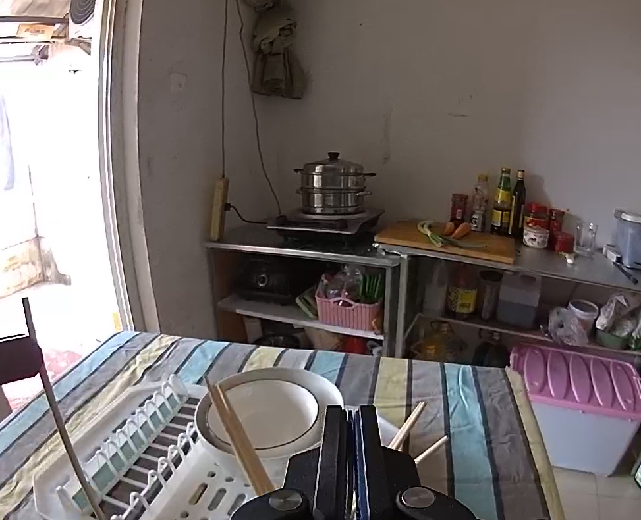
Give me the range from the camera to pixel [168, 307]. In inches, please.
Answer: Maybe 54.2 inches.
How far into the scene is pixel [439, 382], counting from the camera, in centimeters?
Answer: Around 56.0 centimeters.
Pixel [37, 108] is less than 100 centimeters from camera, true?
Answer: no
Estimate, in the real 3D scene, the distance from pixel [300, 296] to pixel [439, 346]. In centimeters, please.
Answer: Just about 57.0 centimeters.
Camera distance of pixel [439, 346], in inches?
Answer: Its depth is about 59.3 inches.
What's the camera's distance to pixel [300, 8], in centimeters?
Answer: 159.0 centimeters.
